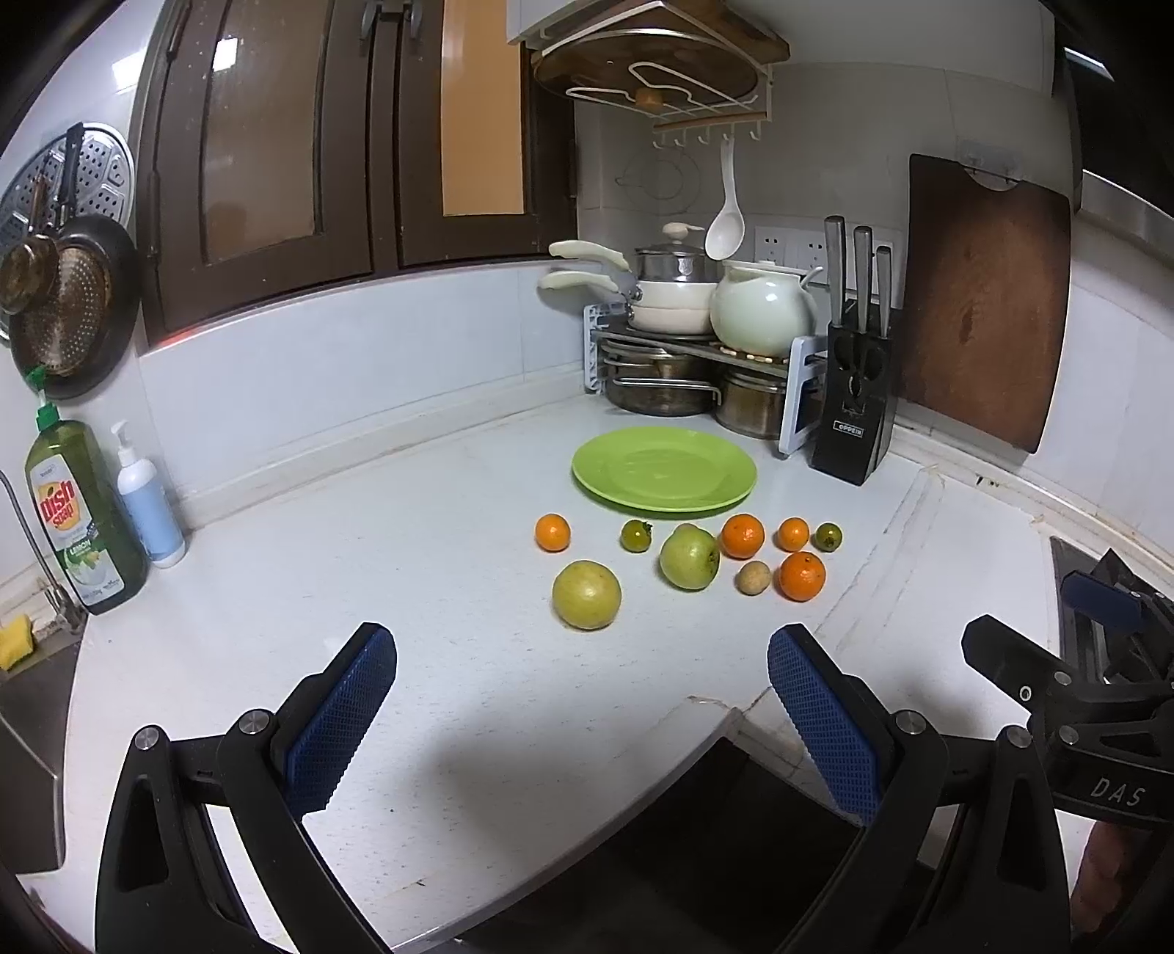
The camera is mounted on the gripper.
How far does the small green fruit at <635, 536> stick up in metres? Roughly 0.022 meters
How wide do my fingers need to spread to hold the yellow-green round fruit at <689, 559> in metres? Roughly 0.049 meters
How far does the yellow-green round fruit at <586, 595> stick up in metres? Roughly 0.046 meters
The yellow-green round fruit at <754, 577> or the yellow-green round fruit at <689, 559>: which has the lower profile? The yellow-green round fruit at <754, 577>
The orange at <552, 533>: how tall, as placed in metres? Roughly 0.028 meters
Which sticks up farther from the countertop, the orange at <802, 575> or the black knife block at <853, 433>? The black knife block
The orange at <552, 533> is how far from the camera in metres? Roughly 0.404 meters
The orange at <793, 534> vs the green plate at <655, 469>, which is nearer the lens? The orange
